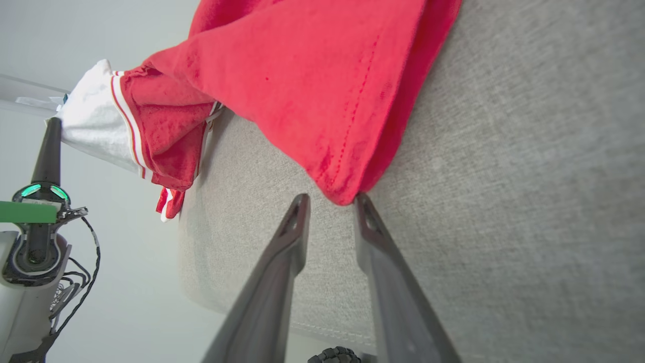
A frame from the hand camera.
Would the spot at pixel column 490, row 325 be farther from the viewpoint than the spot at pixel column 173, row 346?

No.

what depth is the spot at pixel column 580, row 161 at
Tell me briefly.

Looks like 6.8 centimetres.

Which is nearer in depth, the spot at pixel column 58, row 50 or the spot at pixel column 446, row 103? Tell me briefly.

That would be the spot at pixel column 446, row 103.

What is the distance between the camera and the spot at pixel column 79, row 43? Tell me briefly.

It's 76.7 centimetres away.

What's the depth of the spot at pixel column 74, row 52 in this frame? Tell me briefly.

It's about 79.6 centimetres away.

